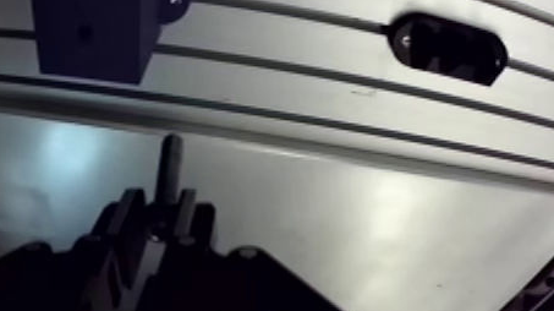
whether pixel <129, 25> is farther from the viewer than pixel <437, 247>

Nope.

Camera-to-pixel <351, 42> range? Roughly is fine. Tell me briefly.

It's 356 mm away.

I'd like the distance from the camera to pixel <18, 239>. Roughly is fine. Tell me briefly.

Close to 531 mm.

Camera-to-pixel <484, 154> range? Roughly is fine. Tell me briefly.

Depth: 436 mm.

Distance of pixel <502, 93> from camera < 200 mm?

Nope.

What's the camera's distance to pixel <158, 145>? Roughly is fine. Tell me briefly.

416 mm from the camera.

